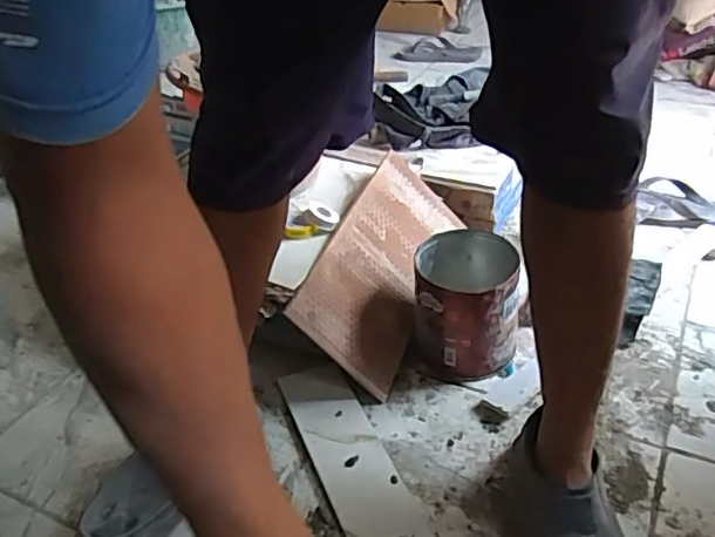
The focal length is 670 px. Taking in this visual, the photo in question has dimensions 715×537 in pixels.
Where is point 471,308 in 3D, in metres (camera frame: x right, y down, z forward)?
(0.150, 0.053, 0.877)

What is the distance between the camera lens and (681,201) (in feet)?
4.21

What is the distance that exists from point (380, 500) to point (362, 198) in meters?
0.46

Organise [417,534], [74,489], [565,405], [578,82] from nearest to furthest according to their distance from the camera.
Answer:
[578,82], [565,405], [417,534], [74,489]

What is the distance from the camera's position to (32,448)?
2.905 feet

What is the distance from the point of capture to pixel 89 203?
0.29 m

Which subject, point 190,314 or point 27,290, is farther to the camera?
point 27,290

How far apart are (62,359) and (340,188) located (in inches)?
20.68

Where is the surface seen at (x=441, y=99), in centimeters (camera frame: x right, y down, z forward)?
(17.9, -36.2, 142.5)

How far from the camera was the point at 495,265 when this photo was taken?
3.045 feet

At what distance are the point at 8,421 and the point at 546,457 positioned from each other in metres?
0.72

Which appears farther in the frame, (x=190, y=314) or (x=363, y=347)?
(x=363, y=347)

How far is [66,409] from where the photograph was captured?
937mm

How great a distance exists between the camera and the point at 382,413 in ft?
2.97

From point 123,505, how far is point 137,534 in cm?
3.4

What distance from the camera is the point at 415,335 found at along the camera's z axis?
3.158 ft

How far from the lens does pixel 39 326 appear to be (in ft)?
3.59

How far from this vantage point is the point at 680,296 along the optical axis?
1089 mm

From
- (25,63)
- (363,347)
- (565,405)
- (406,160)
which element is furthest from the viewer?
(406,160)

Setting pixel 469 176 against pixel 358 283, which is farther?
pixel 469 176

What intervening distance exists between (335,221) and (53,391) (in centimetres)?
48.0

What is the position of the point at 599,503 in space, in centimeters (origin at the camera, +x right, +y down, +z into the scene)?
(25.9, 25.1, 71.3)

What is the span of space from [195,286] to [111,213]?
58 millimetres
